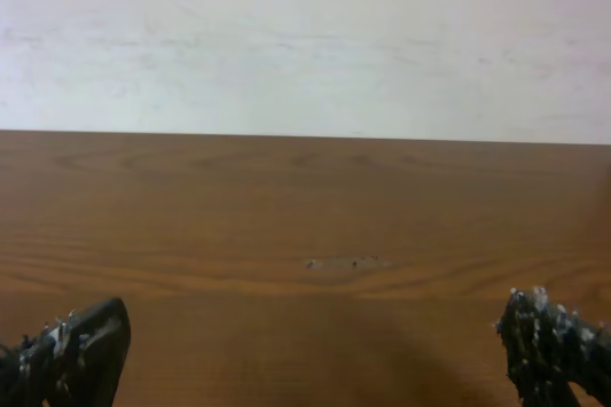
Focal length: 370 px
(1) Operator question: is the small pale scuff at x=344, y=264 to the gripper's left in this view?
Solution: Nope.
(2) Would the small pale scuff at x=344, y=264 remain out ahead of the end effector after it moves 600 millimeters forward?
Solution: Nope.
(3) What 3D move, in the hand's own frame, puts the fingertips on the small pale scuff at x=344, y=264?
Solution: 34 millimeters to the right, 133 millimeters down, 227 millimeters forward.
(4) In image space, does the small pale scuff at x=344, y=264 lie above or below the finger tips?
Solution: Above.
